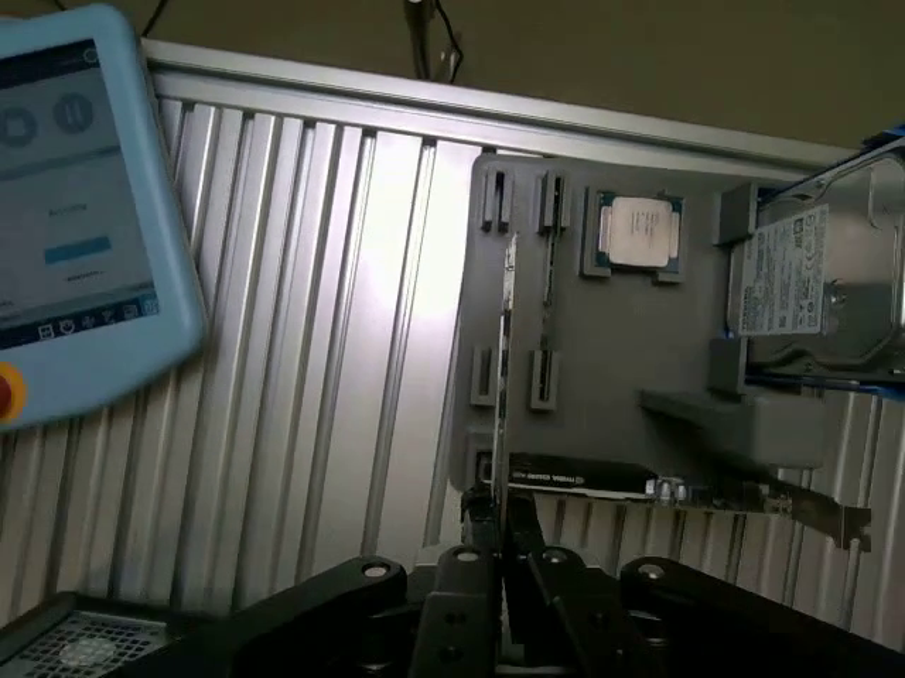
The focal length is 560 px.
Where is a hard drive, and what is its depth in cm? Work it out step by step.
Location: (815, 270)
Opposite edges: (815, 177), (815, 382)
Size in the image = 382 - 177 = 205 px
Real size ≈ 10.1 cm
Depth = focal length × real size / size in the image = 560 × 10.1 / 205 = 27.6 cm
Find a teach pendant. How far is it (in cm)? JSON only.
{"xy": [71, 213], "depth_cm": 32.0}
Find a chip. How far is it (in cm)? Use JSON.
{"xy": [639, 235], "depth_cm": 34.0}
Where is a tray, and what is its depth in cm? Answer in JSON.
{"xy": [610, 366], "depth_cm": 35.1}
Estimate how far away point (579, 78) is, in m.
1.197
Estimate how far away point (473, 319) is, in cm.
35.1
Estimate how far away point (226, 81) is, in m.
0.365
